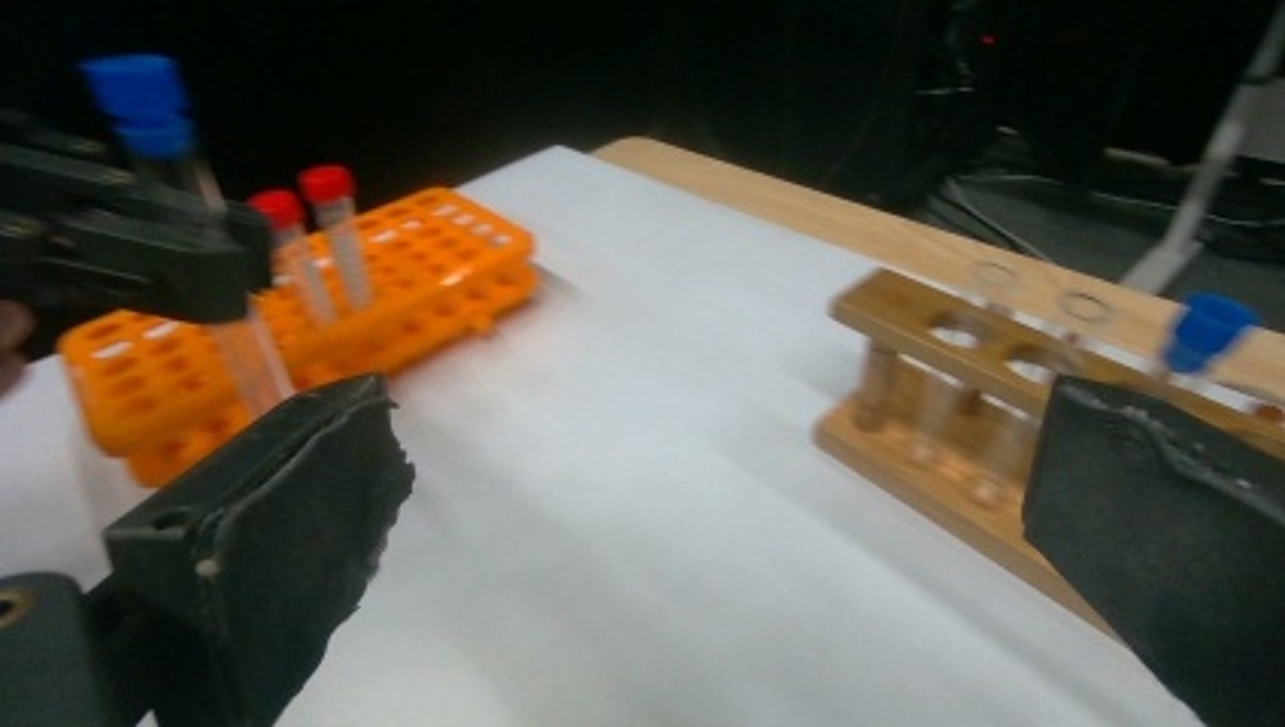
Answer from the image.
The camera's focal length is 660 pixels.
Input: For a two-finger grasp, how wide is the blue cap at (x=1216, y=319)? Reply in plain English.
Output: The span of the blue cap at (x=1216, y=319) from edge to edge is 13 millimetres.
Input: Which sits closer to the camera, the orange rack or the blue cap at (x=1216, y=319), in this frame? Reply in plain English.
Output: Of the orange rack and the blue cap at (x=1216, y=319), nearest the camera position is the blue cap.
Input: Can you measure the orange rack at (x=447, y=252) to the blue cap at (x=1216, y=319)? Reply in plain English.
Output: The blue cap at (x=1216, y=319) lies at a distance from the orange rack at (x=447, y=252) of about 357 millimetres.
